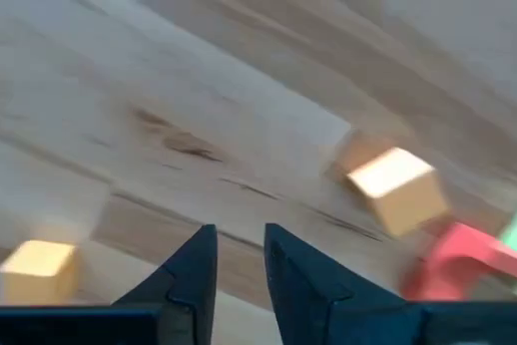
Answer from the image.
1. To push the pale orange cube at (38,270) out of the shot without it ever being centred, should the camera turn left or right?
right
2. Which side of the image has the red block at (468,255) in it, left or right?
right
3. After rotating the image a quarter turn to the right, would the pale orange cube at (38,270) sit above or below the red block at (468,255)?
above
